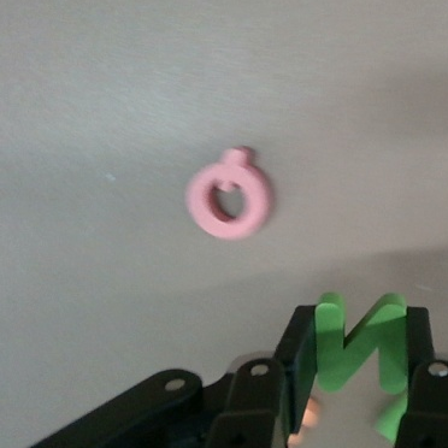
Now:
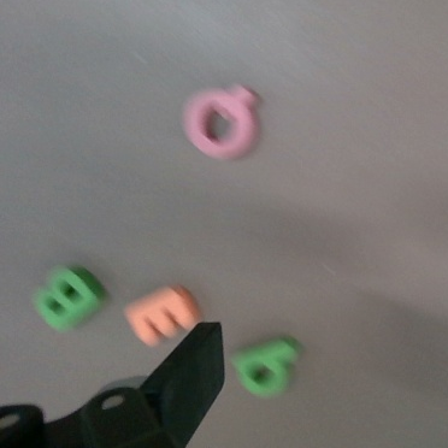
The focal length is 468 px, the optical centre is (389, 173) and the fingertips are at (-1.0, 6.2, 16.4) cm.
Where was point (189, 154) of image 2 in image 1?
[214, 247]
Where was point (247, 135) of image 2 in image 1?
[260, 195]
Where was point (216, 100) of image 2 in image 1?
[213, 177]
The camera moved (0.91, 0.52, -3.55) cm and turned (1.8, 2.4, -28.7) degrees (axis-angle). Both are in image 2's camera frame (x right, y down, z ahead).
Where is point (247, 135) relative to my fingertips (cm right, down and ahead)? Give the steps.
Same point in image 1: (260, 195)
Lens distortion: small
With the camera's turn undone = (260, 195) rotated by (-1.8, -2.4, 28.7) degrees = (241, 139)
Shift in x = 241 - 247 = -6 px, too small to triangulate
Estimated depth ≈ 23.2 cm
Right of the camera = (x - centre x) × depth / focal length = (247 - 389) × 23.2 / 468 = -7.0 cm
Down from the camera = (y - centre y) × depth / focal length = (135 - 173) × 23.2 / 468 = -1.9 cm
From the fingertips = (right, down, depth) - fingertips = (-7.0, -1.9, 23.2) - (-1.0, 6.2, 16.4) = (-6.0, -8.1, 6.8) cm
Would the fingertips close on that exact spot? no
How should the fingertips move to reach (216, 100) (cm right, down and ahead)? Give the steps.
Same point in image 1: (213, 177)
Lens distortion: small
With the camera's turn undone = (213, 177) rotated by (-1.8, -2.4, 28.7) degrees = (208, 100)
Shift in x = 208 - 216 = -8 px, too small to triangulate
Estimated depth ≈ 23.0 cm
Right of the camera = (x - centre x) × depth / focal length = (216 - 389) × 23.0 / 468 = -8.5 cm
Down from the camera = (y - centre y) × depth / focal length = (100 - 173) × 23.0 / 468 = -3.6 cm
From the fingertips = (right, down, depth) - fingertips = (-8.5, -3.6, 23.0) - (-1.0, 6.2, 16.4) = (-7.5, -9.8, 6.6) cm
Would the fingertips close on that exact spot? no
